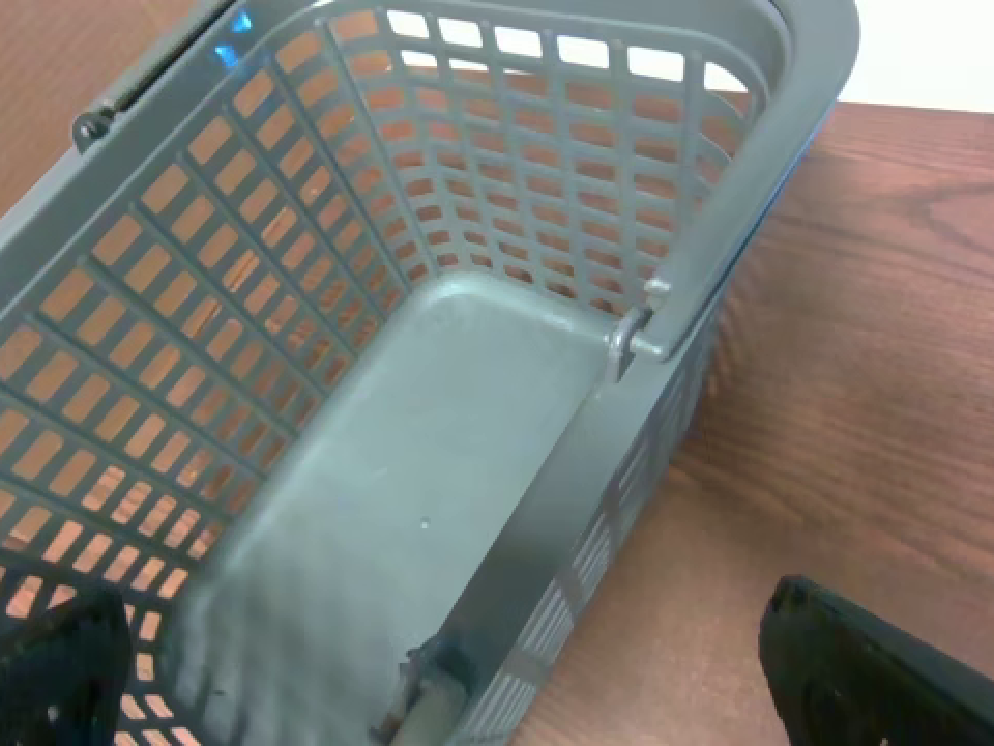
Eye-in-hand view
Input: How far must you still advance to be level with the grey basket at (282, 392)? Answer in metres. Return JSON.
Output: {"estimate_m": 0.341}
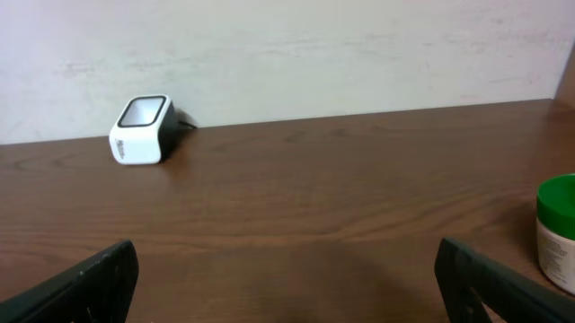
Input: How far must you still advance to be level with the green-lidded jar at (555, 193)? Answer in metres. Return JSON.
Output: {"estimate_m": 0.138}
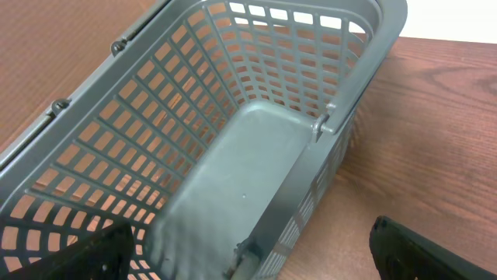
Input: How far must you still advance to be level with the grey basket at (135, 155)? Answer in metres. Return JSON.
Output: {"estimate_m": 0.260}
